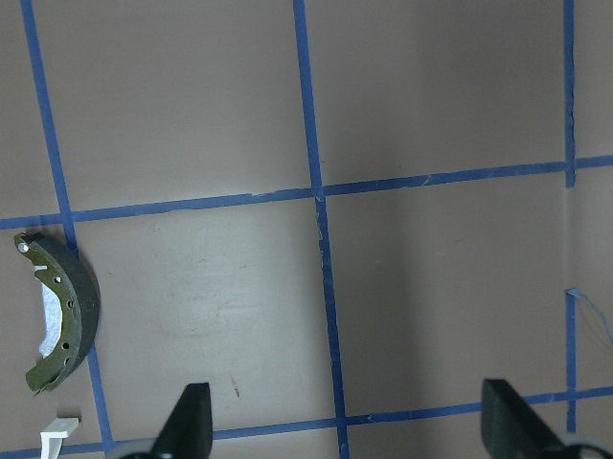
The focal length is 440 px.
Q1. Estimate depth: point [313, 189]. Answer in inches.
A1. approximately 16.7 inches

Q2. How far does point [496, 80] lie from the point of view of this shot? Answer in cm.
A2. approximately 41.2 centimetres

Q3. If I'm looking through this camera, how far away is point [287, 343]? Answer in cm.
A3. approximately 44.7 centimetres

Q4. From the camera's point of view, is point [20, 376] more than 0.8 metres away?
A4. nope

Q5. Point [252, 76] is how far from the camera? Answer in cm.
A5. approximately 40.8 centimetres

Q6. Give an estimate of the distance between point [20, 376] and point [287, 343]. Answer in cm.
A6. approximately 27.2 centimetres

